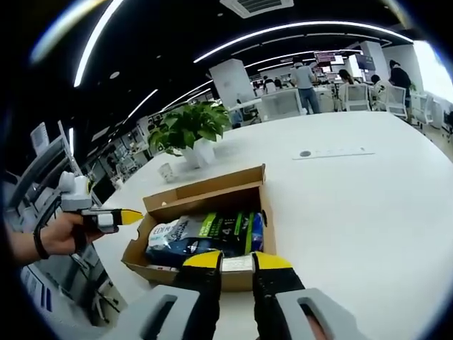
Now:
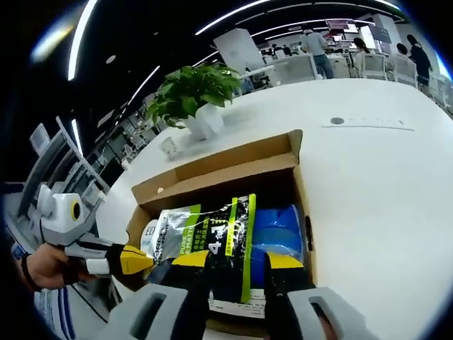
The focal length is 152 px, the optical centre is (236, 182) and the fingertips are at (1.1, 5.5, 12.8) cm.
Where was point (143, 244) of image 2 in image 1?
[151, 240]
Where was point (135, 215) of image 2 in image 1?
[145, 219]
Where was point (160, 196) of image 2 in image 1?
[165, 206]
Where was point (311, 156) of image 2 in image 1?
[280, 183]
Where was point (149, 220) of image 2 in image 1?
[156, 223]
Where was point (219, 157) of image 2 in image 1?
[209, 182]
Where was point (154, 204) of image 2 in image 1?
[160, 212]
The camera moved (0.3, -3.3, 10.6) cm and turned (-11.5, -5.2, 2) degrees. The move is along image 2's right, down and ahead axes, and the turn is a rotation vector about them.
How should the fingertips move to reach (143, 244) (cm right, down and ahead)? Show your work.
Match in image 1: (151, 240)
Lens distortion: large, but it has little effect on this depth
Corrected for the turn = (151, 240) rotated by (11.5, 5.2, -2) degrees = (174, 208)
Parallax in y = 208 - 244 = -36 px
Pixels from centre = 208 - 182 = 26 px
Depth = (focal length * move down - pixels from centre * move ahead) / parallax = (152 * (-3.3) - 26 * 10.6) / (-36) = (-501.6 - 275.6) / (-36) = -777.2 / (-36) = 21.6 cm
Right of the camera ~ -16.4 cm
Down from the camera ~ 10.9 cm
Offset = (right, down, depth) - fingertips = (-16.4, 10.9, 21.6) - (1.1, 5.5, 12.8) = (-17.5, 5.4, 8.8) cm
Would closing now pinch that exact spot? no
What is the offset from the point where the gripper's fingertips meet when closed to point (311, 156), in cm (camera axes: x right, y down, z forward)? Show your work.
Match in image 1: (280, 183)
Lens distortion: too large to triangulate
Depth ~ 27.1 cm
Right of the camera ~ 14.8 cm
Down from the camera ~ -5.3 cm
Offset = (right, down, depth) - fingertips = (14.8, -5.3, 27.1) - (1.1, 5.5, 12.8) = (13.7, -10.8, 14.3) cm
Would closing now pinch that exact spot? no
